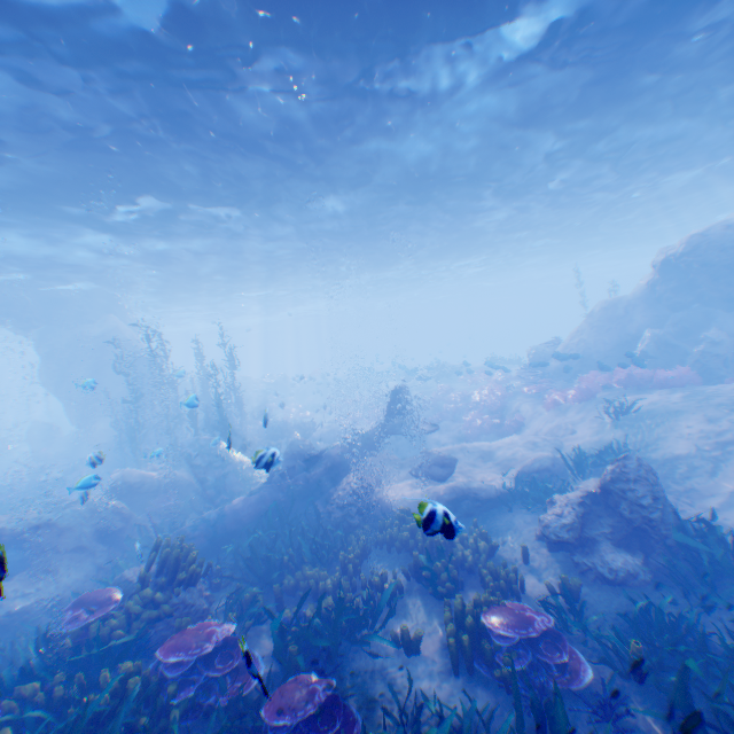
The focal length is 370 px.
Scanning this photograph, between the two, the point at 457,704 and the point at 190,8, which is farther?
the point at 190,8

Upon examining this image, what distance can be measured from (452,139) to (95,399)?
2888 centimetres

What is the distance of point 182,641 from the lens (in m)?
5.83

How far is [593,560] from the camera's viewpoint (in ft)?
25.8

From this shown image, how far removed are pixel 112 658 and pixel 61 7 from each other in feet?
38.6

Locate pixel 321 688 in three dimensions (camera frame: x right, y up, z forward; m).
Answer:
(-0.65, -4.63, 5.28)

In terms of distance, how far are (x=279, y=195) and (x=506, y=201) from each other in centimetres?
1316

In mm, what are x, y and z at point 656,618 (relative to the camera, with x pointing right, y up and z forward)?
(4778, -4153, 6055)

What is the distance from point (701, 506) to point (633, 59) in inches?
495

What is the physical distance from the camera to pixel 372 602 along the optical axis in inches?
296

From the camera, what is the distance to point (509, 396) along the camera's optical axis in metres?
23.2

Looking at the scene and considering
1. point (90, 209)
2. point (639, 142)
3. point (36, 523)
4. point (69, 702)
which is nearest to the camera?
point (69, 702)

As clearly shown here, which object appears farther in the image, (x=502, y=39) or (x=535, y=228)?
(x=535, y=228)

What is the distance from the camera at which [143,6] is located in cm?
718

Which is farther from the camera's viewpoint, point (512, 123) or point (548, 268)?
point (548, 268)

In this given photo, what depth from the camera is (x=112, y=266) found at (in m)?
23.0

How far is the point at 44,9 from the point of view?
6.98 metres

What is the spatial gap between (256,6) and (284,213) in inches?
440

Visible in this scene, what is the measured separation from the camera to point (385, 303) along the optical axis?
66000 mm

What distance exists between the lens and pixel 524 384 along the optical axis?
2225 centimetres

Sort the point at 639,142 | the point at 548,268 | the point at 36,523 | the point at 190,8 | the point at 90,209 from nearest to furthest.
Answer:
1. the point at 190,8
2. the point at 36,523
3. the point at 90,209
4. the point at 639,142
5. the point at 548,268

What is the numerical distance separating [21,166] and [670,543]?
67.3ft

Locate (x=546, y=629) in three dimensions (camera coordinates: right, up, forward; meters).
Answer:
(2.91, -4.25, 5.95)
